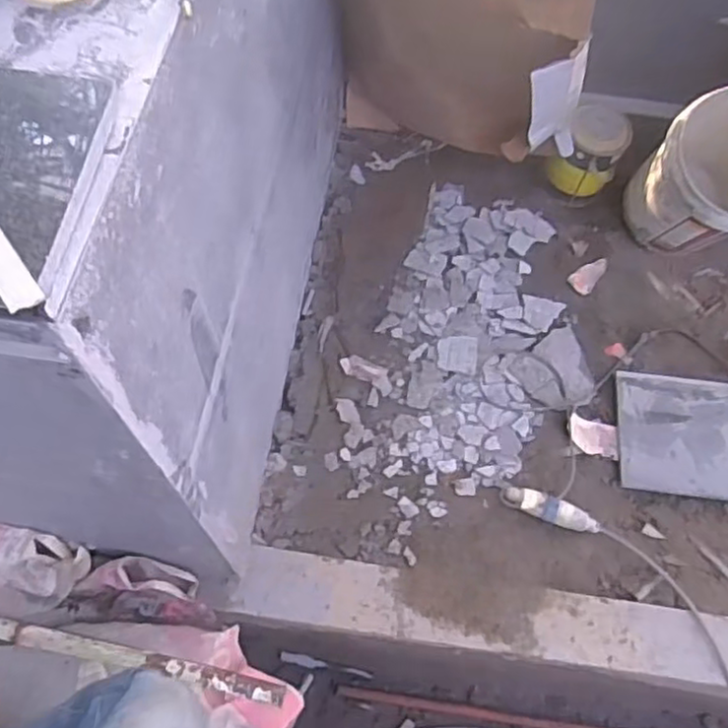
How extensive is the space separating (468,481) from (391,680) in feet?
1.49

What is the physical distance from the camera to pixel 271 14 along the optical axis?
939 mm

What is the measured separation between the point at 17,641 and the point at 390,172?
4.139 feet

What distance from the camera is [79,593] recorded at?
1229 mm

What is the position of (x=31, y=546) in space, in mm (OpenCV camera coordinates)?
(-551, 302, 1148)

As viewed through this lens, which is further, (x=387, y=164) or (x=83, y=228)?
(x=387, y=164)

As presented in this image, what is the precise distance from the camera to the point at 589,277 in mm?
1606

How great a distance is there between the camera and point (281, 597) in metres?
1.30

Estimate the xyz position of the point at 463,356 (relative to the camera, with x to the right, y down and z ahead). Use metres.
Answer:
(0.218, -0.017, 1.504)

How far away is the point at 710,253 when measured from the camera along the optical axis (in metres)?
1.59

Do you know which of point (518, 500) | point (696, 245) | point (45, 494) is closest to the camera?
point (45, 494)

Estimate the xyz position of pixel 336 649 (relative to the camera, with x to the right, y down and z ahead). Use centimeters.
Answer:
(-5.9, 60.9, 145.9)

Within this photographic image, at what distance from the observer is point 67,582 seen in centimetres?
118.7

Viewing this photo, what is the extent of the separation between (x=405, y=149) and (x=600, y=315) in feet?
2.12

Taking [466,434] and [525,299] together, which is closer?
[466,434]

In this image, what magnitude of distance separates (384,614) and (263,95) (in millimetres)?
923

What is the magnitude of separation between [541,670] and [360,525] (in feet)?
1.67

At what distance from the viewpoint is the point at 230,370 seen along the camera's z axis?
1.01 metres

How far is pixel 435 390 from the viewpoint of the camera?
4.826 feet

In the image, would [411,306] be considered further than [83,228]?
Yes

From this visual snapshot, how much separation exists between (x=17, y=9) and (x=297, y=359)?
93.1 cm

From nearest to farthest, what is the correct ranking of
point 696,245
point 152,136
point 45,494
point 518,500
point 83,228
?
point 83,228, point 152,136, point 45,494, point 518,500, point 696,245

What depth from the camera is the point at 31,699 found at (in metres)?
1.07
